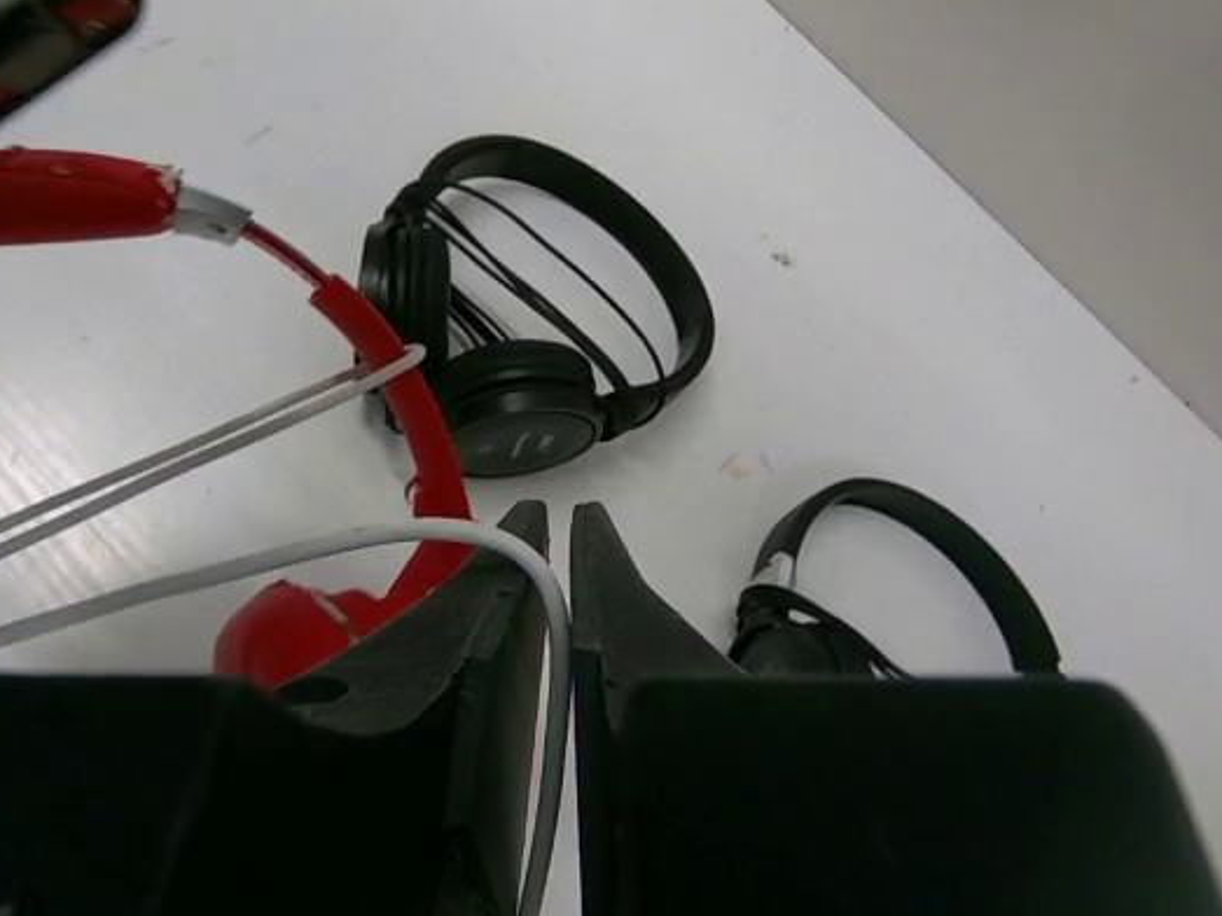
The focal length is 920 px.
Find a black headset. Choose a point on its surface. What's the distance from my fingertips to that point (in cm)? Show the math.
Where the fingertips would meet: at (557, 523), depth ≈ 14.9 cm
Black headset: at (522, 400), depth ≈ 33.4 cm
Ahead = object depth − fingertip depth = 33.4 − 14.9 = 18.5 cm
Right of the fingertips ≈ -2.0 cm
Down from the fingertips ≈ -2.1 cm
Total distance = √(ahead² + right² + down²) = √(18.5² + (-2.0)² + (-2.1)²) = 18.7 cm
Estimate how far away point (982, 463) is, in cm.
47.4
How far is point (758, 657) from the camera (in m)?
0.355
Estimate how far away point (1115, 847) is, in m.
0.030
